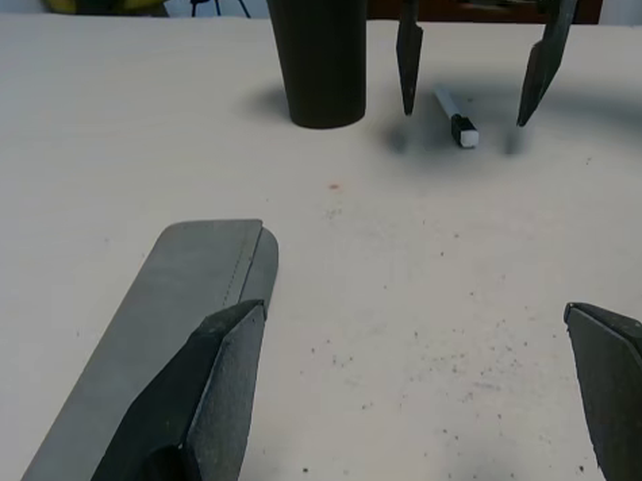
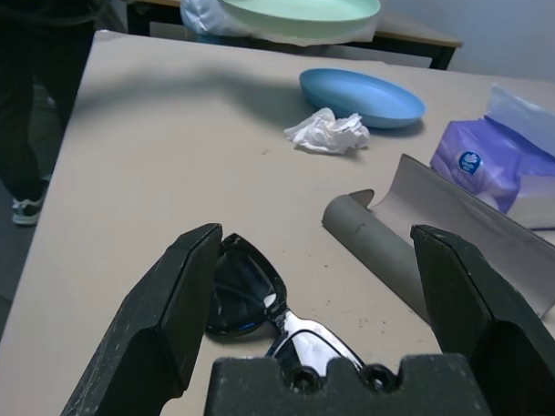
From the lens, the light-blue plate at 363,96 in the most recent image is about 56 cm away.
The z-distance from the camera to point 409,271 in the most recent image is 24 cm.
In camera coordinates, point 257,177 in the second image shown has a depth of 33 cm.
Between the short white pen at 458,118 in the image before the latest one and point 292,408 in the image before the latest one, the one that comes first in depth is point 292,408 in the image before the latest one.
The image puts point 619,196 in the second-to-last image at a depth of 28 cm.
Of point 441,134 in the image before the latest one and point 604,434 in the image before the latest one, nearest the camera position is point 604,434 in the image before the latest one.
